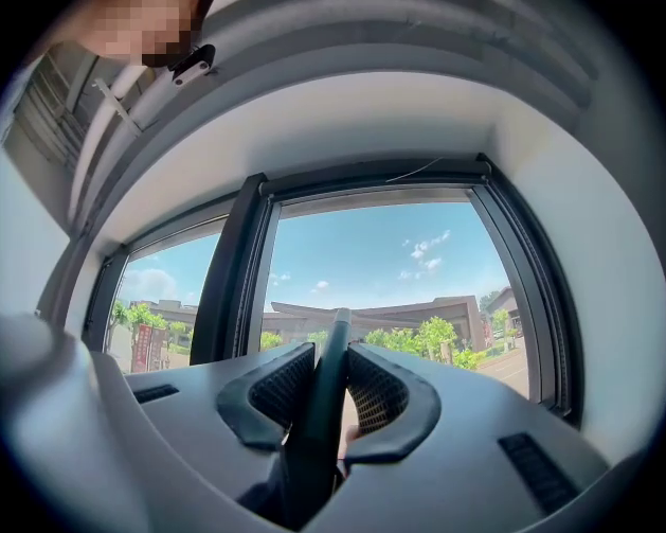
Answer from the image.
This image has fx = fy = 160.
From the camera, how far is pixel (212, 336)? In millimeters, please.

292mm.

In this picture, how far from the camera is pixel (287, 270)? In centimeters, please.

Roughly 46.3cm from the viewpoint.

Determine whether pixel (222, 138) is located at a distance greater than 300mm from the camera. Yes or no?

Yes

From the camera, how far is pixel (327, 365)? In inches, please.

That's 3.8in.

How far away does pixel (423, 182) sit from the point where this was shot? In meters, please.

0.432m.

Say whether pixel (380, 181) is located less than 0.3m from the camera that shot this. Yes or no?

No

